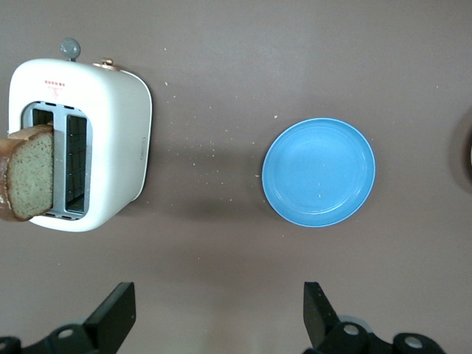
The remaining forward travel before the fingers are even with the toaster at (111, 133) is 20.4 centimeters.
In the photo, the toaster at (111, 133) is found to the left of the gripper.
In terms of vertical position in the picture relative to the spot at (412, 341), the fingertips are further up.
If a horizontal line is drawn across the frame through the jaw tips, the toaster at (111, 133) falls above it.
